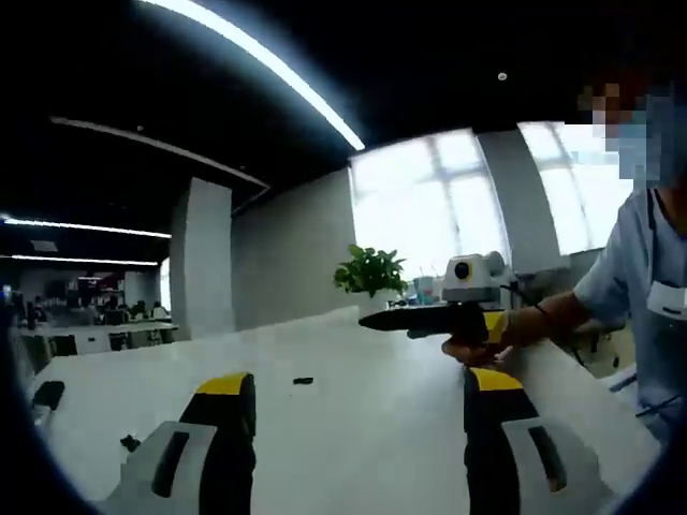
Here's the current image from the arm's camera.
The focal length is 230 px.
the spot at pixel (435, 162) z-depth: 234.0 centimeters
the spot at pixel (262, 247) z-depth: 339.8 centimeters
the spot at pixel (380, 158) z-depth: 265.4 centimeters
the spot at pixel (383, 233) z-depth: 261.9 centimeters
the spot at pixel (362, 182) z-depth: 276.2 centimeters
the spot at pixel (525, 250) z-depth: 185.4 centimeters
